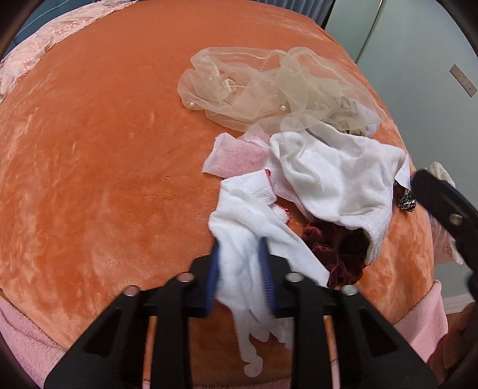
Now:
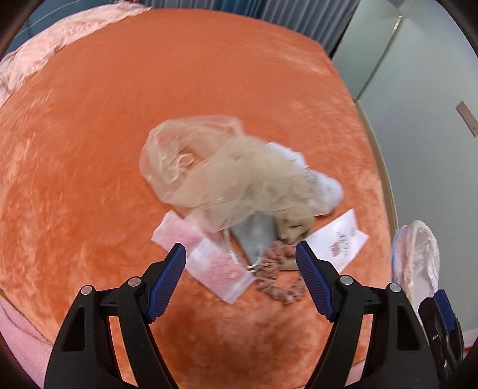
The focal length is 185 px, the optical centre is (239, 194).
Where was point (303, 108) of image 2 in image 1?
hidden
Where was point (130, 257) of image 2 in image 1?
[176, 187]
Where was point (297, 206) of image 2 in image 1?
[350, 120]
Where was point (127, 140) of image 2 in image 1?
[154, 82]
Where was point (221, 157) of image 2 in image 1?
[282, 65]
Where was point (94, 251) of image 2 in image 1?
[123, 191]
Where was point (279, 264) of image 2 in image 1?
hidden
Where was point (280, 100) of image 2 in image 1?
hidden
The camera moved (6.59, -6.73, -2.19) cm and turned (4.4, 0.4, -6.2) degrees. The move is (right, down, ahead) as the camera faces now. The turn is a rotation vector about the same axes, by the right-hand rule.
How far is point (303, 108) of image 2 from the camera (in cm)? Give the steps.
In image 1: hidden, so can't triangulate
Depth by eye ≈ 35.6 cm
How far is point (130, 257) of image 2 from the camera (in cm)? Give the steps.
In image 1: (176, 187)
Lens distortion: too large to triangulate
Depth by eye ≈ 16.3 cm
